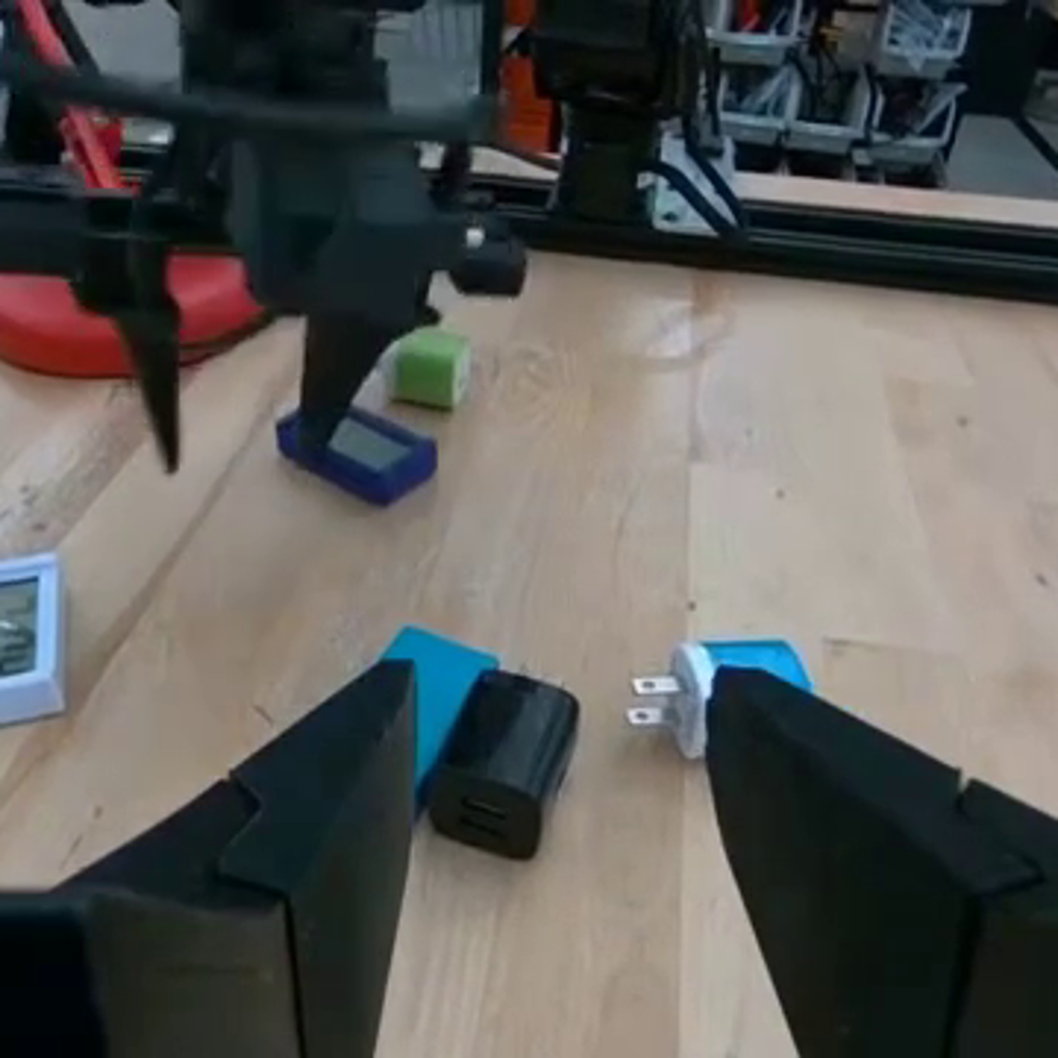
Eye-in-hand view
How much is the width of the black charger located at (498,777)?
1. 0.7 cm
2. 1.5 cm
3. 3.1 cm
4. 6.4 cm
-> 3
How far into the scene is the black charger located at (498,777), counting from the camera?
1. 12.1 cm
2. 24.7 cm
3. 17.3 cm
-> 2
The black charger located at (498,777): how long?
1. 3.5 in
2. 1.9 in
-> 2
